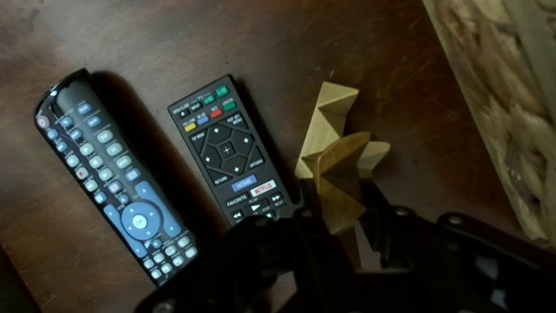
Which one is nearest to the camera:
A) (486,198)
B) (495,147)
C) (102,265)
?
(495,147)

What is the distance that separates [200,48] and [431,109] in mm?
150

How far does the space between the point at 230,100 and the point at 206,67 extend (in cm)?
3.4

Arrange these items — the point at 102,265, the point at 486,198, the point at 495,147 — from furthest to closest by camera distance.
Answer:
the point at 102,265
the point at 486,198
the point at 495,147

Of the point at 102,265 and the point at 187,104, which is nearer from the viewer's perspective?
the point at 187,104

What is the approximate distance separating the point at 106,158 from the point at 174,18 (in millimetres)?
98

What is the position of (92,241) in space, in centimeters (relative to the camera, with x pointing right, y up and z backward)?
(-14.1, -6.3, -24.1)

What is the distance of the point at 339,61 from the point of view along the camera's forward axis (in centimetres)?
19.7

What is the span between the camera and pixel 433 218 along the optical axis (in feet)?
0.69

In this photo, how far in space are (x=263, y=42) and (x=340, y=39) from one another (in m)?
0.05

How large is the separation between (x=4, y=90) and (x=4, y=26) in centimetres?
4.3

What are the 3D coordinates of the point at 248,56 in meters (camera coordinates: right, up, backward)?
(-0.020, 0.065, -0.202)

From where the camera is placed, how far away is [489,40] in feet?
0.44

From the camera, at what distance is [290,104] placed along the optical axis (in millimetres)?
205

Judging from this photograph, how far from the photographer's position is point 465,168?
7.95 inches

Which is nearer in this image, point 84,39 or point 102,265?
point 84,39

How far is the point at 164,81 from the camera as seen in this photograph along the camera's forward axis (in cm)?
21.1

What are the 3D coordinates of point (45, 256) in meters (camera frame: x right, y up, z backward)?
(-0.182, -0.076, -0.248)

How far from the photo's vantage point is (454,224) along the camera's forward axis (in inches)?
4.65

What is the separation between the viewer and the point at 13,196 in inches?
9.47

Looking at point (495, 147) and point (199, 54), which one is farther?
point (199, 54)

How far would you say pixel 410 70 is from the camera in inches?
7.64

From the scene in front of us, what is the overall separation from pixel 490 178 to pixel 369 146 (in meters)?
0.09
